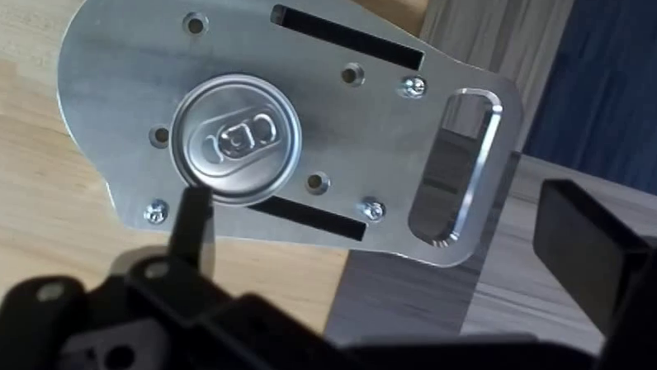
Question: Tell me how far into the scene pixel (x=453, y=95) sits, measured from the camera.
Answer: around 38.6 centimeters

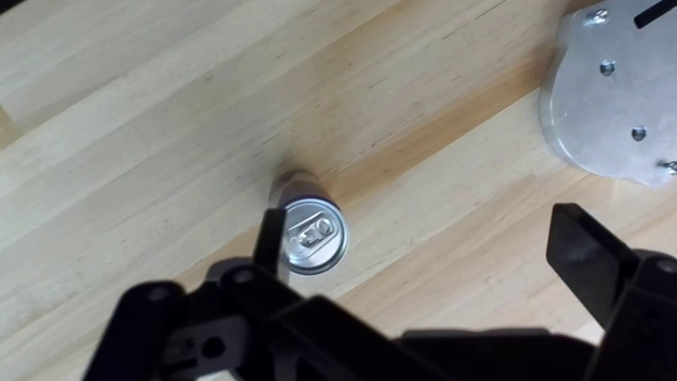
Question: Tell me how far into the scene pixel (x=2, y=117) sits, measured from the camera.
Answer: around 38.7 centimeters

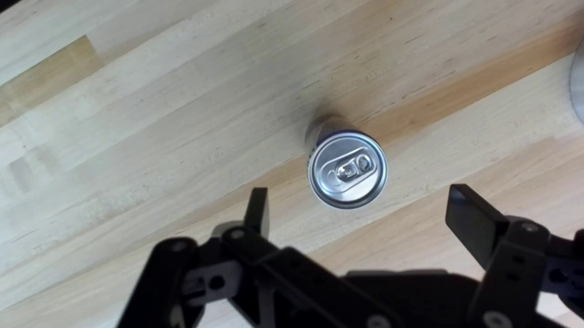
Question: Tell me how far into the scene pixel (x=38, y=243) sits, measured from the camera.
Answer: around 36.5 centimeters

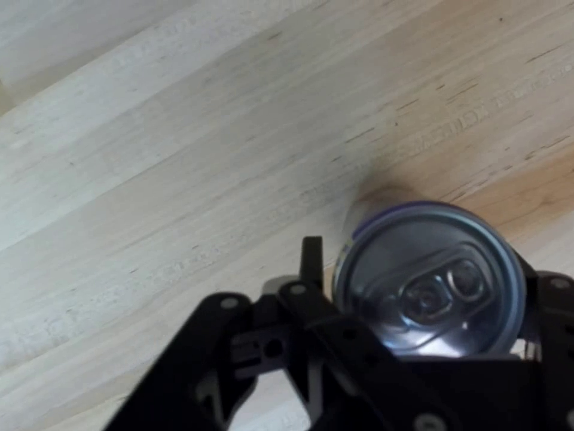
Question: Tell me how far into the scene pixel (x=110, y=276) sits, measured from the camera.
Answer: around 26.5 centimeters

